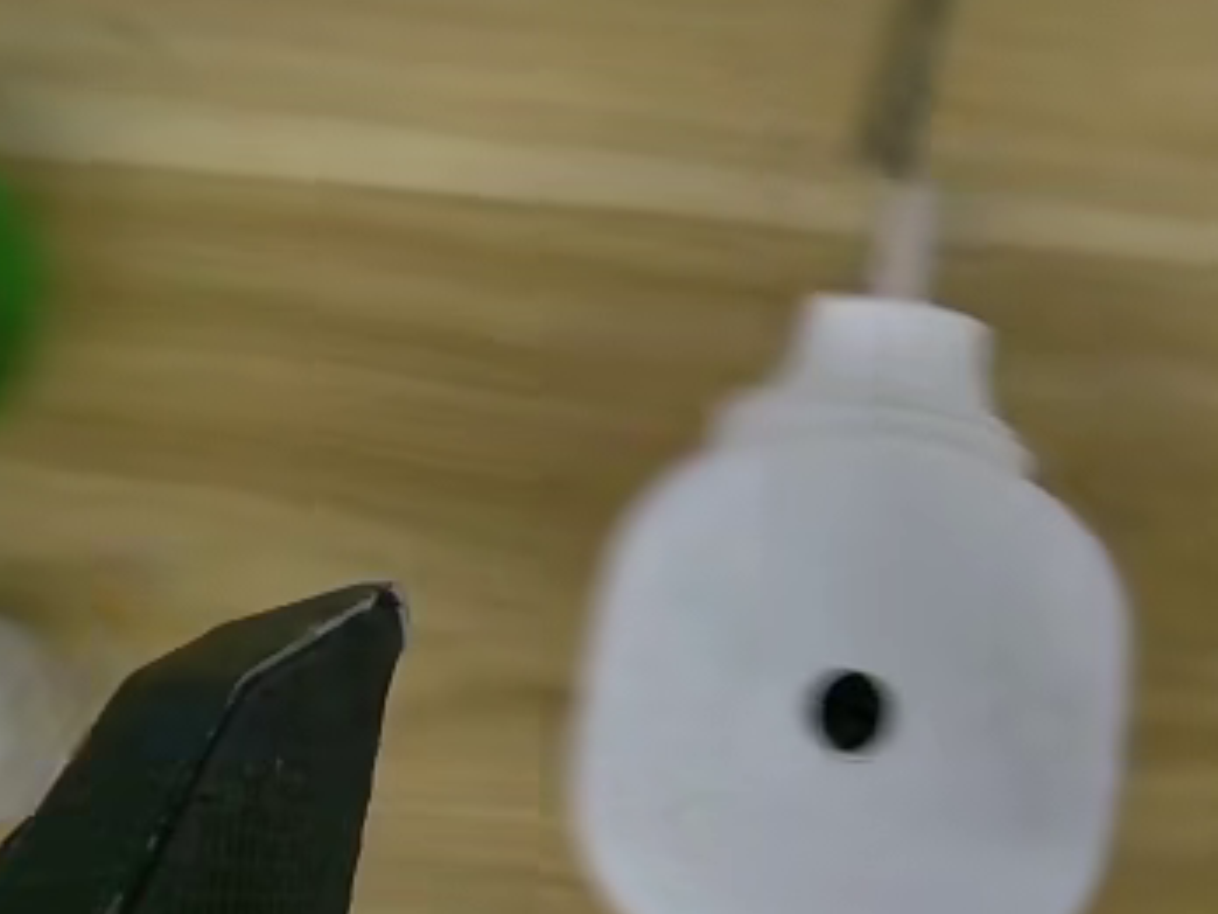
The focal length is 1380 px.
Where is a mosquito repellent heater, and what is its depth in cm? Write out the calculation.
Pixel: (852, 698)
Endpoints: (597, 610), (1125, 676)
Size in the image = √((1125 - 597)² + (676 - 610)²) = 532 px
True size ≈ 5.4 cm
Depth = focal length · true size / size in the image = 1380 · 5.4 / 532 = 14.0 cm
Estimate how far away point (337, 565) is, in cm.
18.9
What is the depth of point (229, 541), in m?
0.19
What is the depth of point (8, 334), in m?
0.18
